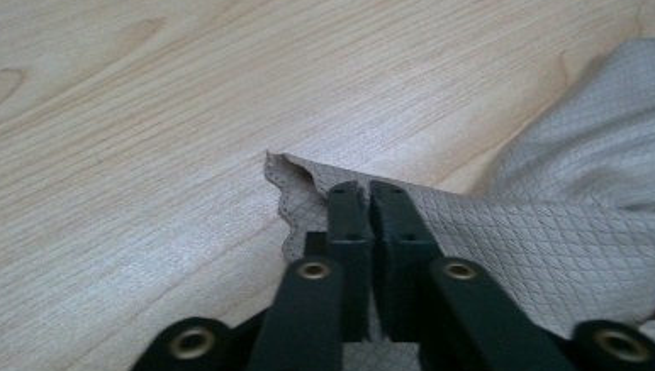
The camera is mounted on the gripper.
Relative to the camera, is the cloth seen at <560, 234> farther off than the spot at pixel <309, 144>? no
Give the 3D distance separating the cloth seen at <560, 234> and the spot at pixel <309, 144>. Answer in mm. It comes to 77 millimetres.
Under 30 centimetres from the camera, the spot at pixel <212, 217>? yes
